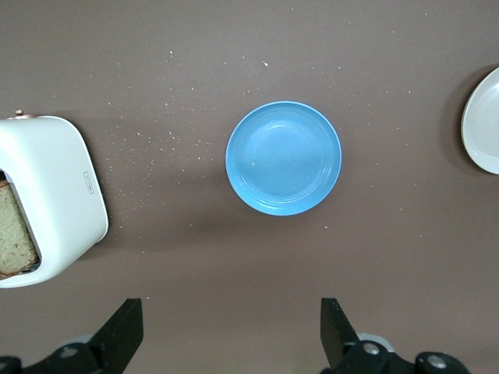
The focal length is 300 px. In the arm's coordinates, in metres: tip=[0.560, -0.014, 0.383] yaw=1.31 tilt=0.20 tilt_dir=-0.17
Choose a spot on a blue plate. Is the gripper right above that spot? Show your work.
Blue plate: at (283, 156)
Where the gripper would land: (242, 163)
Offset right in the image ≈ 0.073 m
Offset up in the image ≈ 0.011 m
Image right, in the arm's axes = (cos(yaw), sin(yaw)) = (cos(1.31), sin(1.31)) = (0.258, 0.966)
Image up, in the arm's axes = (-sin(yaw), cos(yaw)) = (-0.966, 0.258)
Move = offset right · image right + offset up · image up = 0.073 · (0.258, 0.966) + 0.011 · (-0.966, 0.258) = (0.008, 0.073) m
New position = tip + move = (0.560, -0.014) + (0.008, 0.073) = (0.568, 0.059) m
Distance to move = √(0.008² + 0.073²) = 0.073 m
Lined up (within 0.02 m)? 0.073 ≥ 0.02, so no
